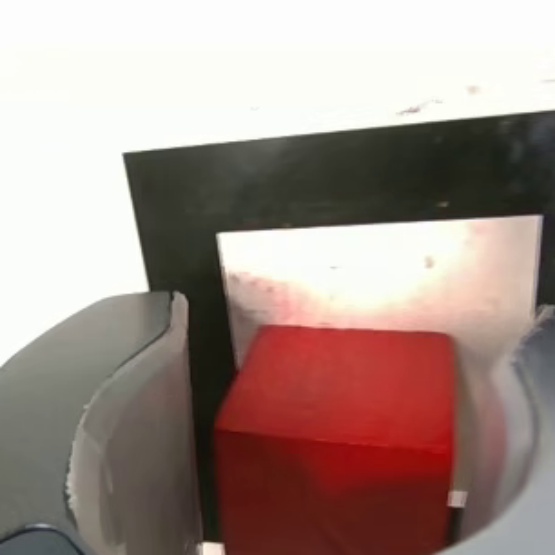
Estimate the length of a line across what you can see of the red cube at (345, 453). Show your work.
Physical span ≈ 3.9 cm
Opposite edges: (216, 449), (451, 457)
Span in pixels = √((451 − 216)² + (457 − 449)²) = 235 px
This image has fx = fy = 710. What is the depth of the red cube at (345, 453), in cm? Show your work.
Distance from the camera = focal length × physical span ÷ span in pixels = 710 × 3.9 ÷ 235 = 11.8 cm
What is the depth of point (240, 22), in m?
0.13
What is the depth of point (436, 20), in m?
0.12
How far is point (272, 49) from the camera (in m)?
0.13
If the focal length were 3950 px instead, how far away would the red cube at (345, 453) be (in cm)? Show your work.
Distance from the camera = focal length × physical span ÷ span in pixels = 3950 × 3.9 ÷ 235 = 65.6 cm
